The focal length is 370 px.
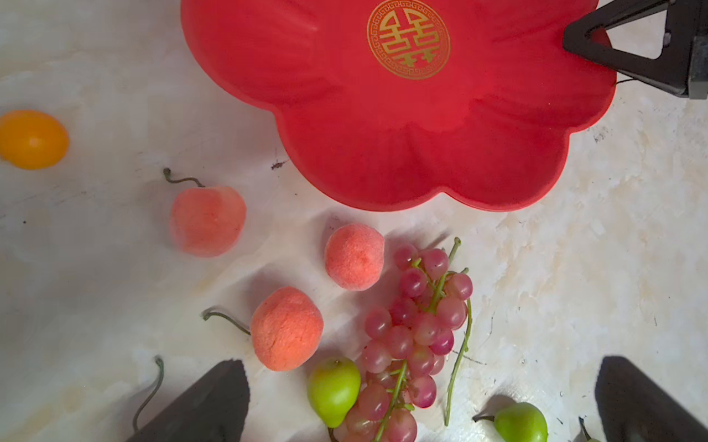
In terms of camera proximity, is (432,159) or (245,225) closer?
(432,159)

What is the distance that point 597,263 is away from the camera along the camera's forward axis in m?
0.32

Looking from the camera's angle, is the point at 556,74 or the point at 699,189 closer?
the point at 556,74

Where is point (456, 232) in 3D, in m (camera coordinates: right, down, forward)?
(0.086, 0.008, 0.301)

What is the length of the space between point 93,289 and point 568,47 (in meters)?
0.32

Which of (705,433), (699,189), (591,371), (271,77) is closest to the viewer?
(705,433)

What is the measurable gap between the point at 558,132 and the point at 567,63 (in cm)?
5.4

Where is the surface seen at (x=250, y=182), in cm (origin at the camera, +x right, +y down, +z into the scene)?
(-7.1, -2.8, 28.1)

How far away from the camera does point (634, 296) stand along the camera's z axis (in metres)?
0.32

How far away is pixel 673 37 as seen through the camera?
0.16 metres

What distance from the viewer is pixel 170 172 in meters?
0.27

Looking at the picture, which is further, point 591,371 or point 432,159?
point 591,371

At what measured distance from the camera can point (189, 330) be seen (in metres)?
0.26

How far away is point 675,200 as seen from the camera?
352mm

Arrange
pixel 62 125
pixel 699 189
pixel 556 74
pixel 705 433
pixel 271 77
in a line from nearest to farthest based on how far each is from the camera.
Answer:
pixel 705 433 → pixel 271 77 → pixel 556 74 → pixel 62 125 → pixel 699 189

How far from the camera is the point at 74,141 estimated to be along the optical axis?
0.877ft

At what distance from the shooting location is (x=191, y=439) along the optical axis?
0.09 meters

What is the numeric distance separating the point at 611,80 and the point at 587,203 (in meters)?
0.16

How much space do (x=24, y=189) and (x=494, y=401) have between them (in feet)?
1.08

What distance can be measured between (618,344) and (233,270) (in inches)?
12.55

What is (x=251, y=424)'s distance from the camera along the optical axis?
0.831 ft

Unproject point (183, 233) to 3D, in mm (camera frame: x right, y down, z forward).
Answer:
(-93, 4, 234)

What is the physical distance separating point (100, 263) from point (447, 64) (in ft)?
0.81
